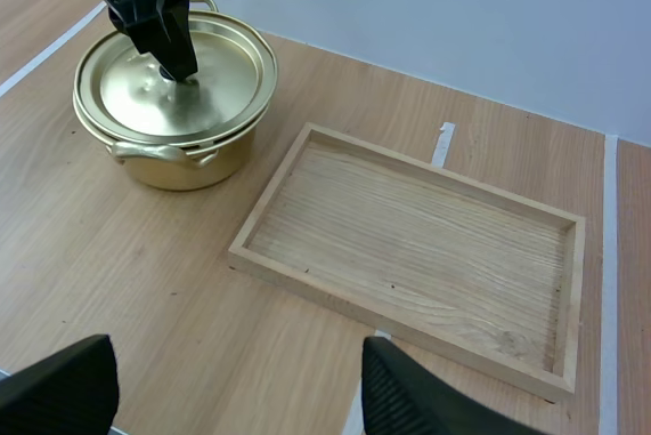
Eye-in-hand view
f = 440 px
### which one is more distant the shallow wooden tray at (417, 249) or the gold pot at (178, 155)
Answer in JSON.
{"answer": "shallow wooden tray"}

